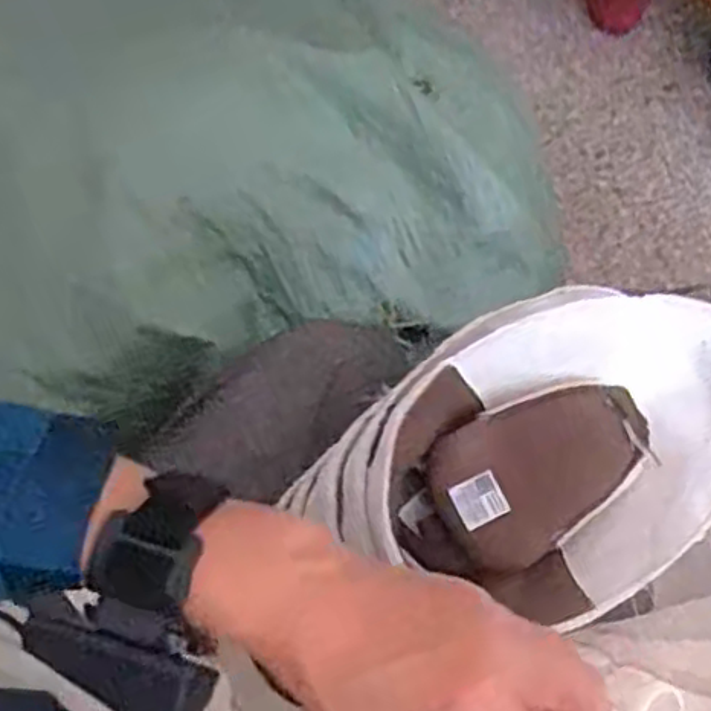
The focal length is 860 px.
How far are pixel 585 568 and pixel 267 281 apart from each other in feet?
1.12

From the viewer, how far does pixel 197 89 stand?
2.225ft

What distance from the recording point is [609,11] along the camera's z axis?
114.1 cm

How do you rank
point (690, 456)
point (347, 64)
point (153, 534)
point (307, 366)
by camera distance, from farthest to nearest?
point (347, 64), point (307, 366), point (690, 456), point (153, 534)

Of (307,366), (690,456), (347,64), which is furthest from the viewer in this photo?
(347,64)

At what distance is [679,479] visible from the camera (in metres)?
0.42

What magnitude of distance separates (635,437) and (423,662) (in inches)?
7.82

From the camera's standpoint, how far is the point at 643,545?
1.359 feet

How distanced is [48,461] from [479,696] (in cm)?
18.5

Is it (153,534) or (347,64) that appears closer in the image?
(153,534)

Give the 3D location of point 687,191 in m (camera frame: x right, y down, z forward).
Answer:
(0.413, -0.203, 1.040)

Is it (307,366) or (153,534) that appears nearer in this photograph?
(153,534)

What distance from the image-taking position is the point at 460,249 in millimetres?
698

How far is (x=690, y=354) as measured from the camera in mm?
437

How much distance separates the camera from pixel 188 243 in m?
0.65

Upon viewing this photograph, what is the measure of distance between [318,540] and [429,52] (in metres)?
0.58

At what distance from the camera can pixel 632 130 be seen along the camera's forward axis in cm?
108.9

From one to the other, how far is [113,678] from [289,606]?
0.07 m

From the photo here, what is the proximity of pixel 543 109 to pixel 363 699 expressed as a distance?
95.7cm

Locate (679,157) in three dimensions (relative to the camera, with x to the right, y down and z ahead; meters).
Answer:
(0.410, -0.248, 1.061)

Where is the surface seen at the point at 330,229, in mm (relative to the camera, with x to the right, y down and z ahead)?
(-15, -91, 657)

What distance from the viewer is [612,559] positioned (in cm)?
42.1
